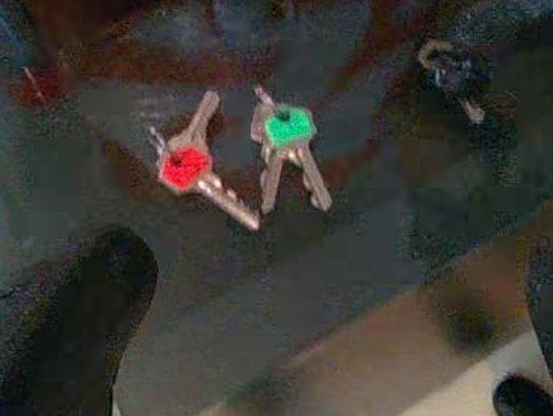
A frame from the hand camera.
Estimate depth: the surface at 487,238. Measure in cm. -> 22.8 cm
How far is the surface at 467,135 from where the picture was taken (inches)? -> 9.7 in
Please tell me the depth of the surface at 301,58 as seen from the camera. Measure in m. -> 0.269 m
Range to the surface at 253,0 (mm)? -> 288 mm
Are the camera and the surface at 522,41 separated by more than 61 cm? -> nope
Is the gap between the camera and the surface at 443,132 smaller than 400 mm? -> yep
